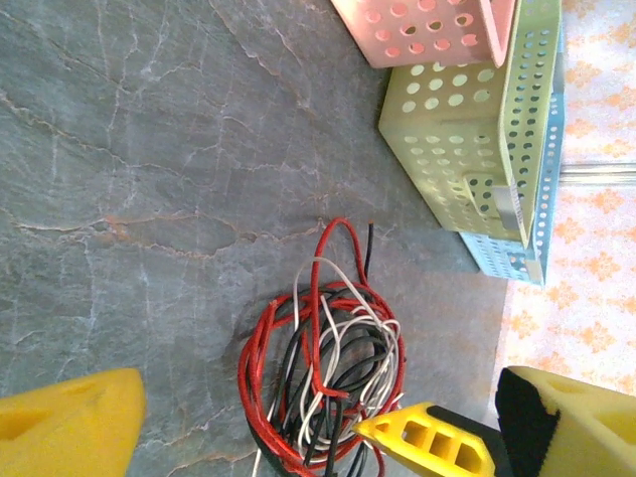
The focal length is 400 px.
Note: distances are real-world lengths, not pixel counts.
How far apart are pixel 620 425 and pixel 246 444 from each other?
170mm

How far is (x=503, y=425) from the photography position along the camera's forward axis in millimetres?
90

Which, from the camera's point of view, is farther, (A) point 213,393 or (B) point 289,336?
(B) point 289,336

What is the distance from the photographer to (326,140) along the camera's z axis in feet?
0.767

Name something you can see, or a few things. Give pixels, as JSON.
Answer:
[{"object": "cables", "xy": [323, 350]}]

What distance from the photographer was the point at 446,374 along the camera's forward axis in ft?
1.581

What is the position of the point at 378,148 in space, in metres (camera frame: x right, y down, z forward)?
(0.044, -0.066, 0.289)

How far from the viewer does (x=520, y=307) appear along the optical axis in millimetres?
821

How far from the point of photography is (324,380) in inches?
8.54

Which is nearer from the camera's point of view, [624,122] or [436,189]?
[436,189]

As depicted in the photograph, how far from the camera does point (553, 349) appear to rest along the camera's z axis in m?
0.762

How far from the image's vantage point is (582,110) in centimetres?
70.7

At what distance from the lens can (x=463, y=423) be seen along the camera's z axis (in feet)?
0.586

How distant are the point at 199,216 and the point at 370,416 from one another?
0.575ft

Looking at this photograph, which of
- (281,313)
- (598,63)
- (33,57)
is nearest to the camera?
(33,57)

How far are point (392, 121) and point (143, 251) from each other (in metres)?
0.190

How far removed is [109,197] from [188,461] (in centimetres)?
11.6

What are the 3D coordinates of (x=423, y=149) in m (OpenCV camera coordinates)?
(0.074, -0.063, 0.280)
